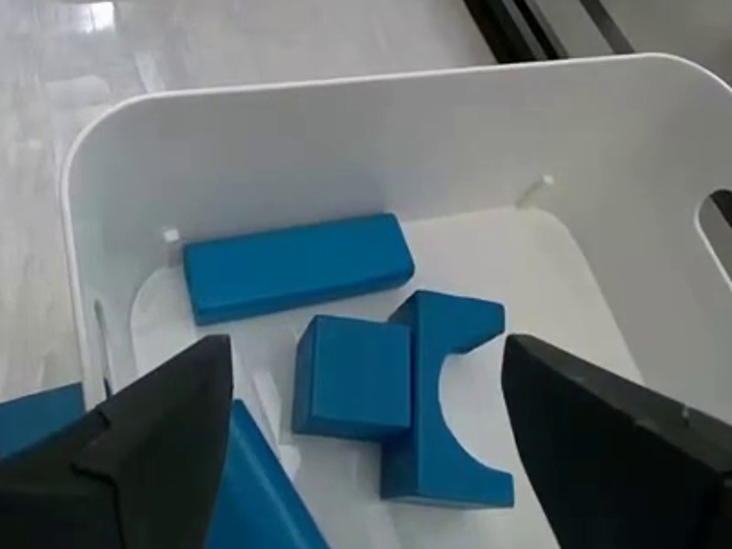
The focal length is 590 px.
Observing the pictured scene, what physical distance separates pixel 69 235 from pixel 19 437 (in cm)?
6.5

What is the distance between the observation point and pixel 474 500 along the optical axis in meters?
0.167

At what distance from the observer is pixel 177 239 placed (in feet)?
0.618

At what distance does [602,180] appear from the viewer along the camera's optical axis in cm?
23.3

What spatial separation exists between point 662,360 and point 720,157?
0.243ft

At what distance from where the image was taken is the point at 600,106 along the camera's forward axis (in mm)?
203

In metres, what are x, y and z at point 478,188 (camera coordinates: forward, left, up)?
(0.231, -0.042, 0.033)

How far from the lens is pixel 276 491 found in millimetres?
155

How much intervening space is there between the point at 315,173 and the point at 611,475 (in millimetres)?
128

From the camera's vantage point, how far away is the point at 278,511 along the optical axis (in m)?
0.152

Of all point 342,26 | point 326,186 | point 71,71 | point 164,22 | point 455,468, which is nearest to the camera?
point 455,468

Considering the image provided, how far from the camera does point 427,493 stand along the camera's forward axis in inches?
6.44

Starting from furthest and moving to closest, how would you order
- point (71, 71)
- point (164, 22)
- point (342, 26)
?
point (342, 26)
point (164, 22)
point (71, 71)

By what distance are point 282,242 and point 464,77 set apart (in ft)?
0.253

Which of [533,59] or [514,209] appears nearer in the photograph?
[514,209]

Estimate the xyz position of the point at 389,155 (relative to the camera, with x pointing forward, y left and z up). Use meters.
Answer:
(0.189, -0.007, 0.038)

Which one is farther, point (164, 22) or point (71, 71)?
point (164, 22)

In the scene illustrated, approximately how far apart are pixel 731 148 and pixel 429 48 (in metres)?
0.143

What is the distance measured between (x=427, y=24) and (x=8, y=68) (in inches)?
7.50

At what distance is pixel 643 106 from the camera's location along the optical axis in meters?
0.203

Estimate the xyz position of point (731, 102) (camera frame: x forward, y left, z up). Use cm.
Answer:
(18.9, -10.9, 5.2)

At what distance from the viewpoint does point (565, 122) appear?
0.680 feet
